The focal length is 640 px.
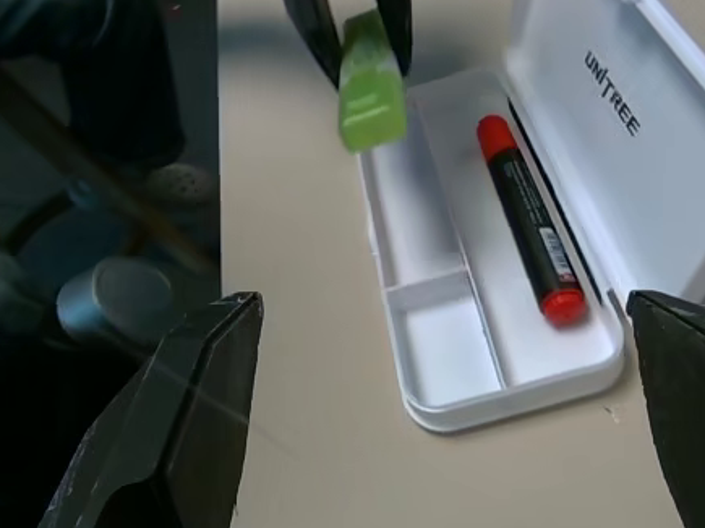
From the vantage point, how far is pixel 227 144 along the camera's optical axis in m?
0.412

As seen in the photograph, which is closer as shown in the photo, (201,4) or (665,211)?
(665,211)

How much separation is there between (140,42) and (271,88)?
1.662 ft

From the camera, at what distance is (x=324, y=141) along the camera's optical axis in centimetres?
38.5

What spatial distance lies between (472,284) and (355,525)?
10.9 cm

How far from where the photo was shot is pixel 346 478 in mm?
245

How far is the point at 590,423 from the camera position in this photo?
22.7 centimetres

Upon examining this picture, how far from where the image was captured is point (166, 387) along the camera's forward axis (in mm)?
93

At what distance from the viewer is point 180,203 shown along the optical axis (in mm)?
1174

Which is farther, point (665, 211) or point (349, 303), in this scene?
point (349, 303)

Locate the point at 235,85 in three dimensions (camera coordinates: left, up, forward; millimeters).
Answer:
(80, 124, 455)

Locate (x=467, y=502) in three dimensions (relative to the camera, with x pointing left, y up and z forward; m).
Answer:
(-0.041, -0.085, 0.224)

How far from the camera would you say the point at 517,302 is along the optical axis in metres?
0.269

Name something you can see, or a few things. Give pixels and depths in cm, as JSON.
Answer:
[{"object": "red marker", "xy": [529, 222], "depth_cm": 26.8}]

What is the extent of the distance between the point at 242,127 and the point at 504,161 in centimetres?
19.2

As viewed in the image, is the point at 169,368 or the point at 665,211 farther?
the point at 665,211

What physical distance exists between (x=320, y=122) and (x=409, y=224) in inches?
4.48

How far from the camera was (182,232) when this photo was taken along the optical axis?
45.50 inches
